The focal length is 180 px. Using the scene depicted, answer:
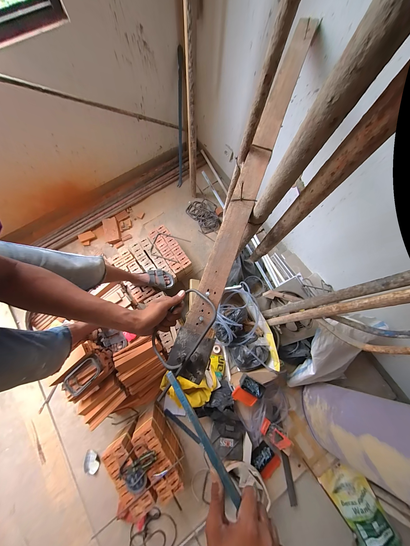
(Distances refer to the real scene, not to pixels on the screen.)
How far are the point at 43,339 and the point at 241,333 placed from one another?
989 mm

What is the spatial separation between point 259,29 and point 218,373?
1.75 meters

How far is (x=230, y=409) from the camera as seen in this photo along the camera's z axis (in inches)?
41.57

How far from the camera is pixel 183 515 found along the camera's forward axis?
41.18 inches

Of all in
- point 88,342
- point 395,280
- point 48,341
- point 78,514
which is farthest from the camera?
point 78,514

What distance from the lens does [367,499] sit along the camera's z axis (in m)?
1.01

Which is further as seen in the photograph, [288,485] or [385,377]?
[385,377]

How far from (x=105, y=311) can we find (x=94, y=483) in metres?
1.46

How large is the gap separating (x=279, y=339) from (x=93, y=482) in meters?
1.44

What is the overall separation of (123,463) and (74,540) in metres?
0.63

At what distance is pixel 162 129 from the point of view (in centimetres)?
128.6

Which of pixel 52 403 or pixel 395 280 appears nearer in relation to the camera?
pixel 395 280

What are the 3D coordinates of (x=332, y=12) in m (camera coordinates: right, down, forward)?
(0.384, -0.788, 0.542)

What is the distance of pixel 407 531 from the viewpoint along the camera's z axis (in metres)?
1.18

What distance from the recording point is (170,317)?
40.4cm

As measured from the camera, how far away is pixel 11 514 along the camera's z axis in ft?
3.43

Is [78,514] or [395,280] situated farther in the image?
[78,514]

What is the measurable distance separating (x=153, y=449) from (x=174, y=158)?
2056mm

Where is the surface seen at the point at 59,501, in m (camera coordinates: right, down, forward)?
(-0.855, 1.344, 1.053)

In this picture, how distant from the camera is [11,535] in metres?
1.01

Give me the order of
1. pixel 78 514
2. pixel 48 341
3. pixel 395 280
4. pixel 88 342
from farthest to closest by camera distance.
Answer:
pixel 78 514, pixel 88 342, pixel 48 341, pixel 395 280

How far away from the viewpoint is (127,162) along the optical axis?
1.40m

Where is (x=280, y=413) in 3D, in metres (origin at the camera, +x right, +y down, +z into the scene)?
(0.491, 0.915, 1.170)
